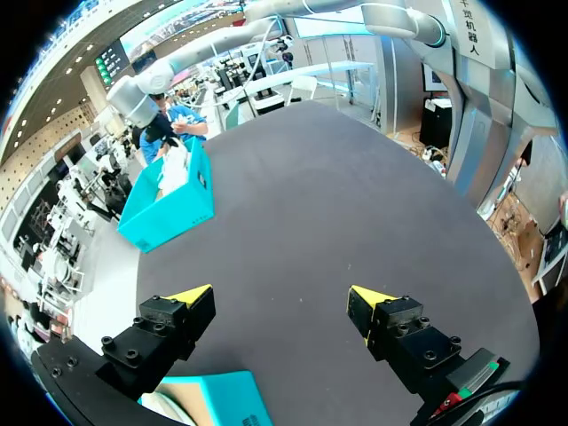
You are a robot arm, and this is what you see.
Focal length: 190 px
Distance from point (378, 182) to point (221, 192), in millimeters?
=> Looks like 473 mm.
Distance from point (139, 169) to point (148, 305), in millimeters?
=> Looks like 5376 mm.
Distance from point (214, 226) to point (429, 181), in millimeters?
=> Looks like 614 mm.
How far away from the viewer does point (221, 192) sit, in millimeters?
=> Roughly 586 mm.
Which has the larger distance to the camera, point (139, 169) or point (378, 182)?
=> That's point (139, 169).
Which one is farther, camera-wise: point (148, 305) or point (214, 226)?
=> point (214, 226)
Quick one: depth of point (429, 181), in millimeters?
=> It's roughly 396 mm from the lens.
